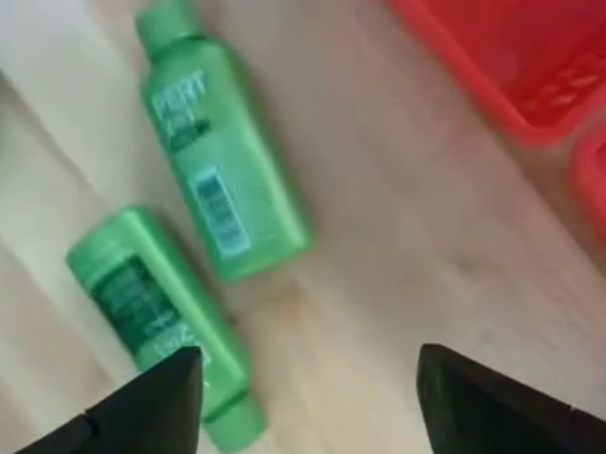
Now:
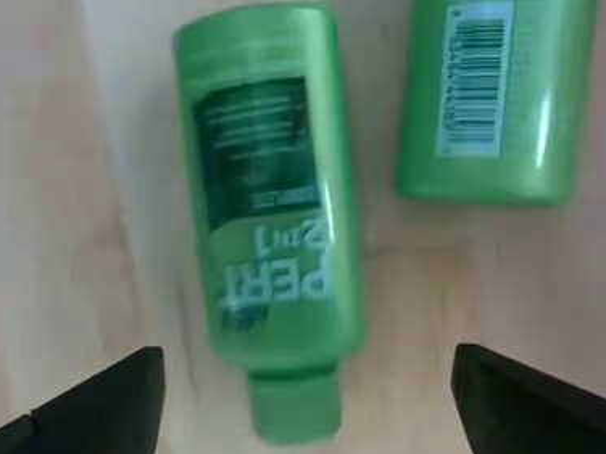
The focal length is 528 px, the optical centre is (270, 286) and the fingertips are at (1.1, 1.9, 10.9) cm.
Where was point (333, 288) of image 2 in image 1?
[213, 355]
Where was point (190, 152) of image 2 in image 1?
[103, 318]
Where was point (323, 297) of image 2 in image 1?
[208, 363]
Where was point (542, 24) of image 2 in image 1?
[238, 163]
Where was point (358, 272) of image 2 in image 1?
[230, 335]
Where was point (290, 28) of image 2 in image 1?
[121, 230]
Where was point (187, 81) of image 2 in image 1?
[85, 281]
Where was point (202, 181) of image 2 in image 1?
[115, 331]
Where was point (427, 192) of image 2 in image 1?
[243, 273]
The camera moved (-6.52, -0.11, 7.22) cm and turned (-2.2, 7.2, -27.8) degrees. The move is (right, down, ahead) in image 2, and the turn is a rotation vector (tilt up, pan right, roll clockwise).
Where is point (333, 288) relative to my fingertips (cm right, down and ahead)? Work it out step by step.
Same point in image 1: (213, 355)
Lens distortion: small
Without the rotation = (213, 355) rotated by (2.2, -7.2, 27.8) degrees = (126, 285)
Parallax in x = 126 - 333 = -207 px
Pixels from centre = 126 - 270 = -144 px
Depth = (focal length · move right - pixels from centre · move ahead) / parallax = (528 · (-6.52) - (-144) · 7.22) / (-207) = (-3442.56 - (-1039.68)) / (-207) = -2402.88 / (-207) = 11.6 cm
Right of the camera = (x - centre x) · depth / focal length = (333 - 270) · 11.6 / 528 = 1.4 cm
Down from the camera = (y - centre y) · depth / focal length = (288 - 286) · 11.6 / 528 = 0.0 cm
From the fingertips = (right, down, depth) - fingertips = (1.4, 0.0, 11.6) - (1.1, 1.9, 10.9) = (0.3, -1.9, 0.7) cm
Between the fingers? maybe
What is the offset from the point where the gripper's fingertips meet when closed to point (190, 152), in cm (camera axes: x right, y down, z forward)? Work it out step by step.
Same point in image 1: (103, 318)
Lens distortion: small
Without the rotation = (103, 318) rotated by (2.2, -7.2, 27.8) degrees = (38, 197)
Parallax in x = 38 - 190 = -152 px
Pixels from centre = 38 - 270 = -232 px
Depth = (focal length · move right - pixels from centre · move ahead) / parallax = (528 · (-6.52) - (-232) · 7.22) / (-152) = (-3442.56 - (-1675.04)) / (-152) = -1767.52 / (-152) = 11.6 cm
Right of the camera = (x - centre x) · depth / focal length = (190 - 270) · 11.6 / 528 = -1.8 cm
Down from the camera = (y - centre y) · depth / focal length = (152 - 286) · 11.6 / 528 = -2.9 cm
From the fingertips = (right, down, depth) - fingertips = (-1.8, -2.9, 11.6) - (1.1, 1.9, 10.9) = (-2.9, -4.8, 0.7) cm
Between the fingers? no
